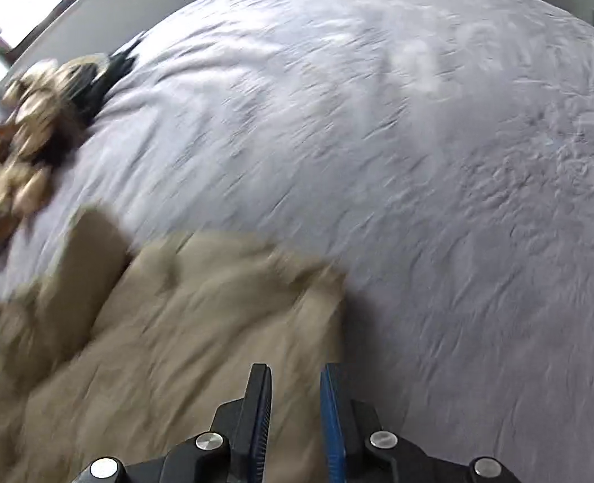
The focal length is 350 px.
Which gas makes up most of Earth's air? Nitrogen makes up most of Earth's air.
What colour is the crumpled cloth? The crumpled cloth is tan or khaki.
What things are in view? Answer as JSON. ["grey bedspread", "crumpled tan cloth", "cluster of tan and black items", "black gripper fingers"]
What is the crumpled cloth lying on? The crumpled cloth is lying on the bedspread.
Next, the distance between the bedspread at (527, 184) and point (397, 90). 15.2 cm
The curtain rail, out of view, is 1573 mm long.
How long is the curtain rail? The curtain rail is 1573 mm long.
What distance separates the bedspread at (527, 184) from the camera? 18.6 cm
